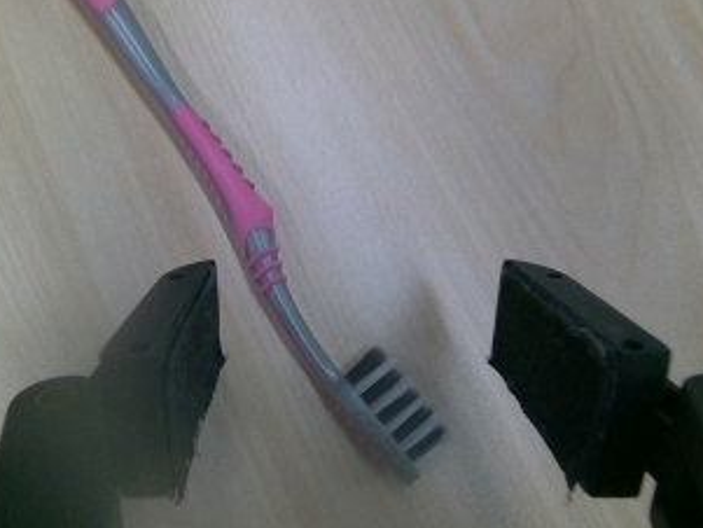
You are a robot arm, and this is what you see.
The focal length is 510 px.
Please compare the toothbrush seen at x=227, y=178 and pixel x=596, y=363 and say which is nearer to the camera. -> Pixel x=596, y=363 is nearer the lens.
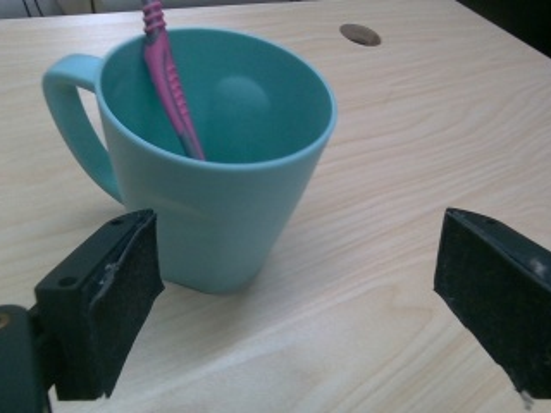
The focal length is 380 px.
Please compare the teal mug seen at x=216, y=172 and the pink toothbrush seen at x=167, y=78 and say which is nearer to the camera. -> The teal mug is nearer the lens.
